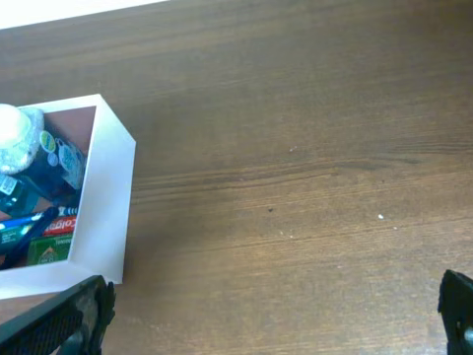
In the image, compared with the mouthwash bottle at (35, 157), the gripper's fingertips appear lower.
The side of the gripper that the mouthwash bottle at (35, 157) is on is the left.
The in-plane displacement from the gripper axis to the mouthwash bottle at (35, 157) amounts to 23 centimetres left and 5 centimetres down.
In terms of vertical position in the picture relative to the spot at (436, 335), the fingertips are further up.
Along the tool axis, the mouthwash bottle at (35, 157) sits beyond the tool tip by 23 centimetres.
